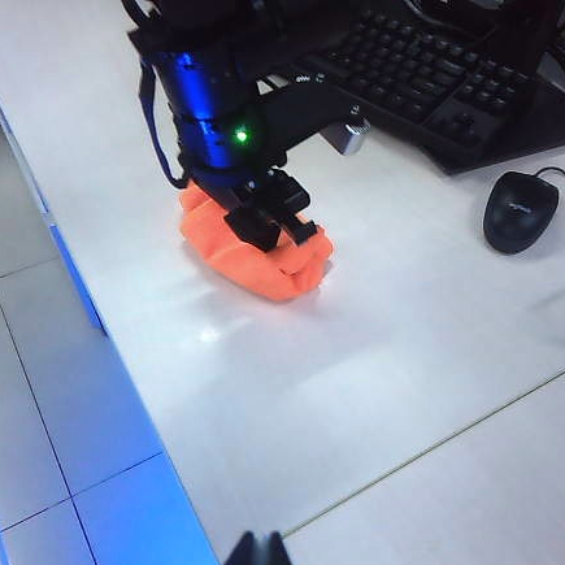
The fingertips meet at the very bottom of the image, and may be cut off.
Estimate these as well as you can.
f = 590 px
tool tip to the rag = 389 mm
